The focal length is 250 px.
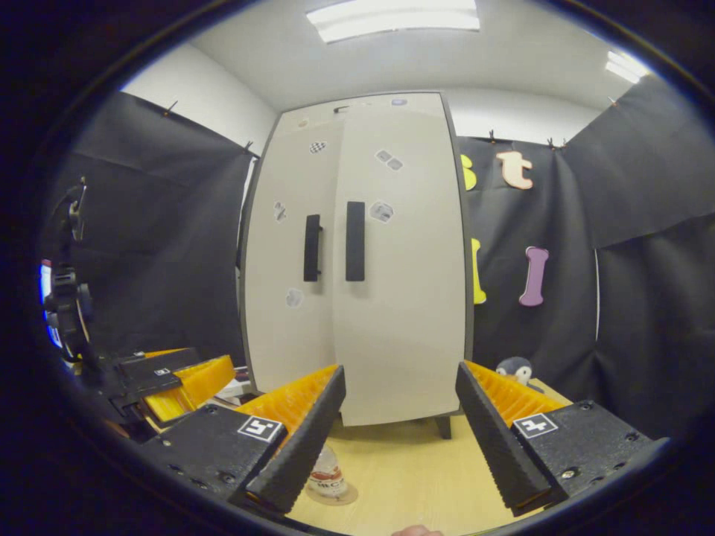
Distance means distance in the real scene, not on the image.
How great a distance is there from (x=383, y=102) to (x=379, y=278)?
57.8cm

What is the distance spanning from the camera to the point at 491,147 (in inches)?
38.99

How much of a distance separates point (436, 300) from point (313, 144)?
52.9 centimetres

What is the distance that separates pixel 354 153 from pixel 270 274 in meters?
0.356

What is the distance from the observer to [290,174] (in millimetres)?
543

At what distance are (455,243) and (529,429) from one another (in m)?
0.427

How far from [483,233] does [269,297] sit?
2.942 feet

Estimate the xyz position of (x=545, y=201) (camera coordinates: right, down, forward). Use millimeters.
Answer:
(870, -374, 827)

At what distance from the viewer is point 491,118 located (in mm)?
1011

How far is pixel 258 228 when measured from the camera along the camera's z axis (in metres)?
0.548

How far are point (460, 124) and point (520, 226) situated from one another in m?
0.805

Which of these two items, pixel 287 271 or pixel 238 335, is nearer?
pixel 287 271

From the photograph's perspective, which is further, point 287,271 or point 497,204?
point 497,204

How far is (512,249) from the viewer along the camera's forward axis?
0.880 meters

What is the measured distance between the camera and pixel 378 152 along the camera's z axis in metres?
0.474

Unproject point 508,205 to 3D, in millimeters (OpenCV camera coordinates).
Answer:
(679, -339, 901)

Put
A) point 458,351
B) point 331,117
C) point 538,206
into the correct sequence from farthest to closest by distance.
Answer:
1. point 538,206
2. point 331,117
3. point 458,351

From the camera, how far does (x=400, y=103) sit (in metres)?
0.520

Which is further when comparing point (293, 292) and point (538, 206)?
point (538, 206)

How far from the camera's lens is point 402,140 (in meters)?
0.480

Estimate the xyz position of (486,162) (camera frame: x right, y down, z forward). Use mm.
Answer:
(642, -632, 988)

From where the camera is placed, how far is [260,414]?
8.6cm

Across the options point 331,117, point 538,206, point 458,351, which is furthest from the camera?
point 538,206
